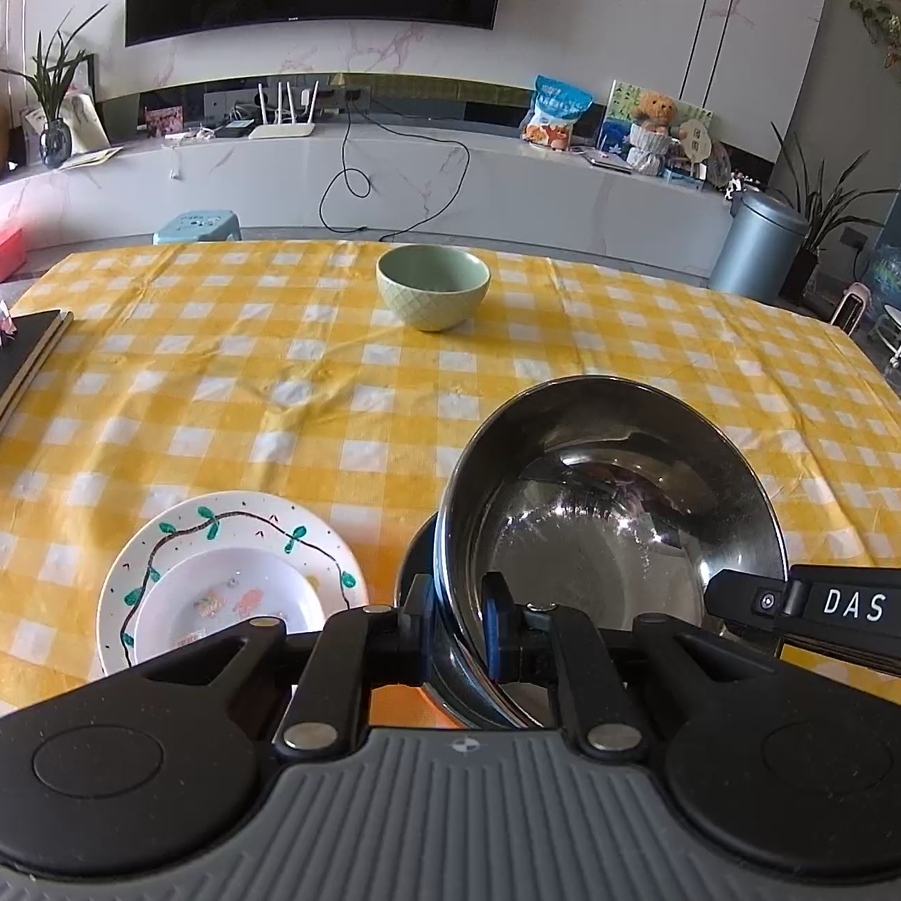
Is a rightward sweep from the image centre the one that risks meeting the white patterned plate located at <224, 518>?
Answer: no
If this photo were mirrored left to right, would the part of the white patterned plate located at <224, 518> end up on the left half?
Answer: no
